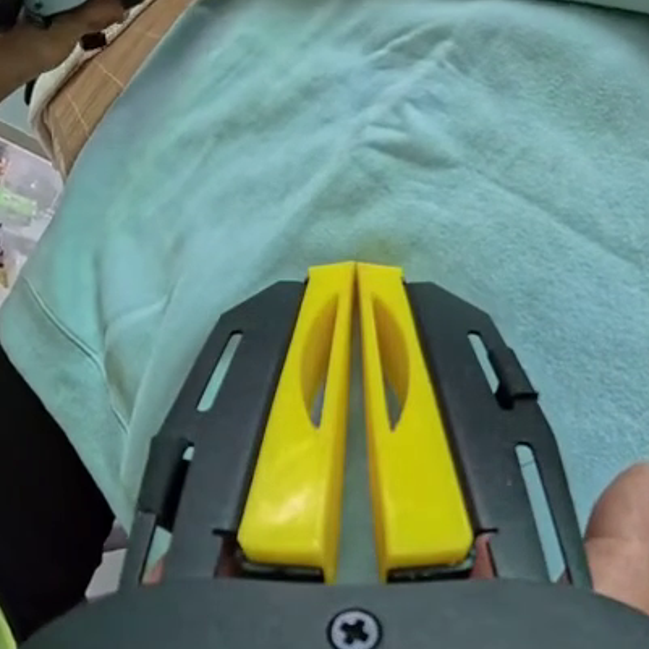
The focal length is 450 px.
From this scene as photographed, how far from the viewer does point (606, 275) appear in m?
0.130

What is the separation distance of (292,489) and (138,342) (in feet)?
0.715

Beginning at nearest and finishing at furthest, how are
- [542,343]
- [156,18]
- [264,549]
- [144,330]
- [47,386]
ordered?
[264,549] → [542,343] → [144,330] → [47,386] → [156,18]

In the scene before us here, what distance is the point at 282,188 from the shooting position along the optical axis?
22.1 centimetres

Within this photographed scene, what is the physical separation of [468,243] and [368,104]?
96 millimetres

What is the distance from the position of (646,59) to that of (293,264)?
0.175 metres

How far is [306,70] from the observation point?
243 mm

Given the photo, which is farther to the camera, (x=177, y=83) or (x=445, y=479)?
(x=177, y=83)

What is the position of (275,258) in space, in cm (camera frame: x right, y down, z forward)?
(-2.3, -3.1, 20.7)

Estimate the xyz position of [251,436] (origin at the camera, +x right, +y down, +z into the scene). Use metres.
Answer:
(-0.013, 0.019, 0.077)

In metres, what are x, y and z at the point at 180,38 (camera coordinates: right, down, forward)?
(-0.137, -0.259, 0.351)

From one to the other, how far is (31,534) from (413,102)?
0.467m

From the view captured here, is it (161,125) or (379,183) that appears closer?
(379,183)

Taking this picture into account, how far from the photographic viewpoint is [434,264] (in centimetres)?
16.7

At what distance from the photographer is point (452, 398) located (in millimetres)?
80

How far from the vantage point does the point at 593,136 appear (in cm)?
13.9

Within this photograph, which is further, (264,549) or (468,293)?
(468,293)

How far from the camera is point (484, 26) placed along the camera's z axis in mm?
172

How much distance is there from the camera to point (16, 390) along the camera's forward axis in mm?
357

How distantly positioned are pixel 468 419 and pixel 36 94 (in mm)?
978

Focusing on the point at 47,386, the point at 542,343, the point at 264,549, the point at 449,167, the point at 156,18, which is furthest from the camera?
the point at 156,18

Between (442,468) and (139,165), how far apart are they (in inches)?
13.47

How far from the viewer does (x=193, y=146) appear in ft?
0.954
